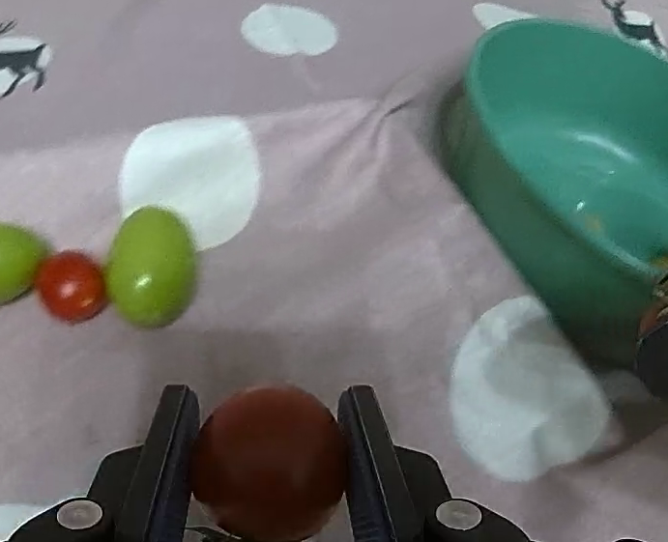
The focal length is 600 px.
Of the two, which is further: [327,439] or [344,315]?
[344,315]

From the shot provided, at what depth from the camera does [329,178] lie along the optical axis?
11.12 inches

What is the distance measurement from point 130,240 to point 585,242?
16.9 cm

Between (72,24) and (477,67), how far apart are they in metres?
0.27

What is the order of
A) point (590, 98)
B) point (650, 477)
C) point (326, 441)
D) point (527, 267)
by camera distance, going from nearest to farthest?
1. point (326, 441)
2. point (650, 477)
3. point (527, 267)
4. point (590, 98)

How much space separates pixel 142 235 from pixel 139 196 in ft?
0.15

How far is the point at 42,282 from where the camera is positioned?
0.699 ft

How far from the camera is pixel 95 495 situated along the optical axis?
0.275ft

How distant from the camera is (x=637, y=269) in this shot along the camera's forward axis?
194 millimetres

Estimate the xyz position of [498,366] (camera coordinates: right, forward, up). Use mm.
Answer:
(64, 224, -37)

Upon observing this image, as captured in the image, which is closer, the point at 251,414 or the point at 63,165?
the point at 251,414

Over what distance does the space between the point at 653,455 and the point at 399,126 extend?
19.3 cm

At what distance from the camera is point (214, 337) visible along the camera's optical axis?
0.23m

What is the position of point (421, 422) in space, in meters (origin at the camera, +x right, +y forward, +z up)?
(0.034, 0.218, -0.057)

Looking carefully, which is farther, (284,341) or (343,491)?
(284,341)

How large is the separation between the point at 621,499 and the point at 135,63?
341mm

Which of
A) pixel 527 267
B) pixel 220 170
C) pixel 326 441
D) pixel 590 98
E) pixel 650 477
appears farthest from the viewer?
pixel 590 98

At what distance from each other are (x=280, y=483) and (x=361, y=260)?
0.16 meters

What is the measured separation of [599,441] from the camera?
196 mm

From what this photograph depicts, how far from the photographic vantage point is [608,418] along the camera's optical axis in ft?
0.65

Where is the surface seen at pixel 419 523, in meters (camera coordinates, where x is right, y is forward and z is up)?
(0.013, 0.081, -0.037)

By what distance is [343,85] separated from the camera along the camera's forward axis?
35.8cm

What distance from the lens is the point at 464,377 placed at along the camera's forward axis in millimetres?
226
